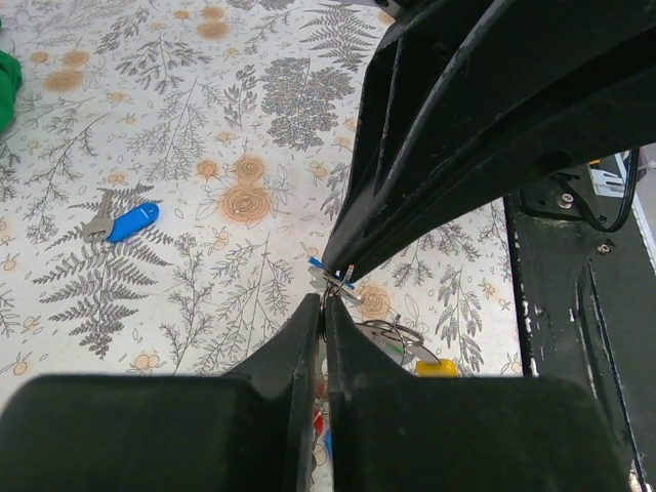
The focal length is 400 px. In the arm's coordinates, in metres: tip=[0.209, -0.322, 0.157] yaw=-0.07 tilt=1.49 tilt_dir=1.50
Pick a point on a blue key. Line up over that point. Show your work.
Blue key: pixel (139, 217)
Spot straight below the gripper: (310, 401)
Error right in the picture ~ -0.146 m
Error up in the picture ~ 0.143 m
Picture right, in the arm's axes = (cos(yaw), sin(yaw)) = (cos(-0.07), sin(-0.07)) = (0.998, -0.070)
Picture up, in the arm's axes = (-sin(yaw), cos(yaw)) = (0.070, 0.998)
Move = error right * picture right + error up * picture up = -0.146 * (0.998, -0.070) + 0.143 * (0.070, 0.998) = (-0.136, 0.153) m
New position = tip + move = (0.209, -0.322) + (-0.136, 0.153) = (0.073, -0.169) m
Length of the move = sqrt((-0.136)**2 + 0.153**2) = 0.205 m
Lined up before the move (within 0.02 m)? 0.205 >= 0.02, so no
